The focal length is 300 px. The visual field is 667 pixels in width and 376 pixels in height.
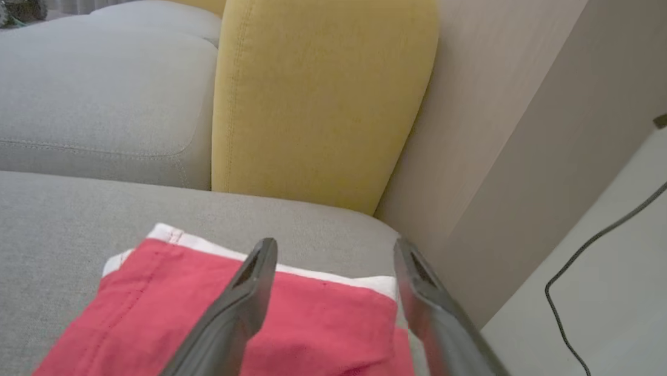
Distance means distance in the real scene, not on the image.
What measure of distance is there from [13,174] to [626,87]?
0.674 meters

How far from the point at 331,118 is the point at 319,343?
351mm

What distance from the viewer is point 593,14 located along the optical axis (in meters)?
0.298

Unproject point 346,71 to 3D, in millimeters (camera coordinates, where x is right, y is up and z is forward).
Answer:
(17, 153, 417)

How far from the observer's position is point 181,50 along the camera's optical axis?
1.015 metres

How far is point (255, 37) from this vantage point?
1.259 feet

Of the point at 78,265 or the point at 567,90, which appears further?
the point at 567,90

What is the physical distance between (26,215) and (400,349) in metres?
0.330

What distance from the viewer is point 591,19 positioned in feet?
0.981

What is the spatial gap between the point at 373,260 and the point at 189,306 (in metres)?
0.235

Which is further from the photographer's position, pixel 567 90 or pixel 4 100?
pixel 4 100

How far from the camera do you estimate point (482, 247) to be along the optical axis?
0.444 meters

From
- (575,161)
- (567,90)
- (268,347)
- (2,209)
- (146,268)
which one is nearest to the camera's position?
(268,347)

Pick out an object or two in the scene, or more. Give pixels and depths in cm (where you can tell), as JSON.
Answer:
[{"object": "black cable", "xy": [575, 255]}, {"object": "beige wall", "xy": [518, 132], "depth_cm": 35.3}, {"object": "garment", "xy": [318, 331], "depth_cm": 14.6}]

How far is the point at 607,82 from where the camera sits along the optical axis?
1.111 feet

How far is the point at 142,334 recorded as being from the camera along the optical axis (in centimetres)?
13.0

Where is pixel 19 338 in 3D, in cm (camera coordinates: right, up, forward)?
(-18.6, -8.7, 15.8)

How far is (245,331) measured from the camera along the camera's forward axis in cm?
7.9
